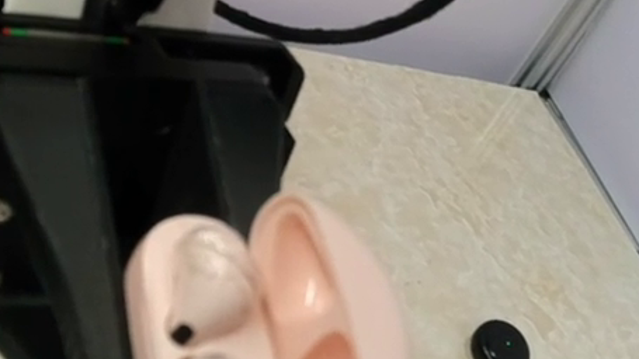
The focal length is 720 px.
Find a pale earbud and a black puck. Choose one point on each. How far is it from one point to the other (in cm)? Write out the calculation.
Pale earbud: at (216, 281), depth ≈ 10.5 cm
Black puck: at (500, 348), depth ≈ 50.4 cm
Offset across the image ≈ 27.4 cm
Depth offset = 50.4 - 10.5 = 39.9 cm
Distance = √(offset across the image² + depth offset²) = √(27.4² + 39.9²) = 48.4 cm
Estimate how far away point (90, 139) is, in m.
0.13
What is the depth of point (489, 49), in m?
0.89
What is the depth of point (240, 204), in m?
0.14
